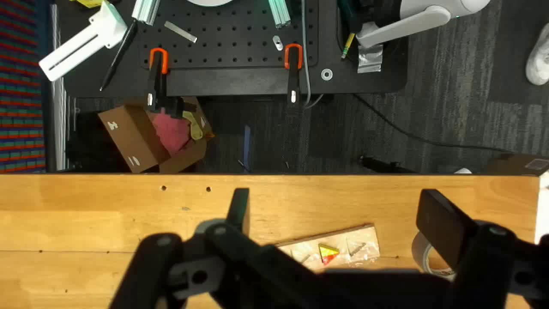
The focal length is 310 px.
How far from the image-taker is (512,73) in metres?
1.374

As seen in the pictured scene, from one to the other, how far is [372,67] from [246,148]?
0.997 m

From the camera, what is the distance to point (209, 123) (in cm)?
146.2

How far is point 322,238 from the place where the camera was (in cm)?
53.0

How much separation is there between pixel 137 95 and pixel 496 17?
4.946ft

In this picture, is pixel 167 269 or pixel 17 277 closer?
pixel 167 269

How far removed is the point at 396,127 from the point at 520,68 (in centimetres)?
58.0

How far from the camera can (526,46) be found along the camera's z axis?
1359 millimetres

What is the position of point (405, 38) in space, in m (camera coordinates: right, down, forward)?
(0.214, -0.195, 0.520)

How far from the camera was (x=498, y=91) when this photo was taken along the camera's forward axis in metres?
1.385

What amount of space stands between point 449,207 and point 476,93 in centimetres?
152.4

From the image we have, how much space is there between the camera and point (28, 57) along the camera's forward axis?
1260 millimetres

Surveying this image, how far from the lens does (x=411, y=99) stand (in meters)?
1.404

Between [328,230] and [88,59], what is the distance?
0.517m

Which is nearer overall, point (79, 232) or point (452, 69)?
point (79, 232)

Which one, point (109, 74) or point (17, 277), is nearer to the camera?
point (109, 74)

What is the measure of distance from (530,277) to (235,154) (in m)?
1.398

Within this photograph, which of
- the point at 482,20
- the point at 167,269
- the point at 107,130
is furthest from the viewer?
the point at 482,20

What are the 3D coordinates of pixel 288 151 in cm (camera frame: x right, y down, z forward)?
(5.9, -2.3, 146.3)

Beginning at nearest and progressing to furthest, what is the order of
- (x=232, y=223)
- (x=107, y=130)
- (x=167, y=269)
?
(x=167, y=269) → (x=232, y=223) → (x=107, y=130)

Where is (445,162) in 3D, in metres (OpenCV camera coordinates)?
(0.774, 0.028, 1.434)

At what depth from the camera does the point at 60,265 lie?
57.9cm

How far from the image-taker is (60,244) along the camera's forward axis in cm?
57.4
